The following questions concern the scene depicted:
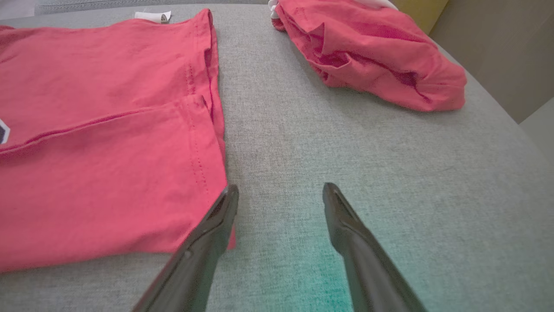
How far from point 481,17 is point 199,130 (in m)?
0.578

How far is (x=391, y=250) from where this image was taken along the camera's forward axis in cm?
11.7

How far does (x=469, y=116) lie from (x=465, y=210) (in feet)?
0.352

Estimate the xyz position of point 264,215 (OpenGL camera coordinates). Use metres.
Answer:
(-0.007, -0.024, -0.122)

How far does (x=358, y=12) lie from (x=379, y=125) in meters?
0.110

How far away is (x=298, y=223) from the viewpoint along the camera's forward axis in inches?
4.76

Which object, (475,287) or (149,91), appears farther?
(149,91)

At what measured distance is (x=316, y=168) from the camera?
0.459ft

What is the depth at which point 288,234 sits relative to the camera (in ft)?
0.386

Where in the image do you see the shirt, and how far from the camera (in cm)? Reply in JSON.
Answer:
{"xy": [108, 130], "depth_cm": 12.6}

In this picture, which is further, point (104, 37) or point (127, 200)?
point (104, 37)

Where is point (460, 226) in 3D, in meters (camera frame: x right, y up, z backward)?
(0.114, -0.033, -0.129)

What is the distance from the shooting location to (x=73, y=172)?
118 millimetres

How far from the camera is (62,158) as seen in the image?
121 mm

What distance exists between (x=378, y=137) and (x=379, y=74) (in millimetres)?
48

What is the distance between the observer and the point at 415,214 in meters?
0.131

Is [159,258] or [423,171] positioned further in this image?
[423,171]

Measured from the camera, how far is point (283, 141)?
149 mm
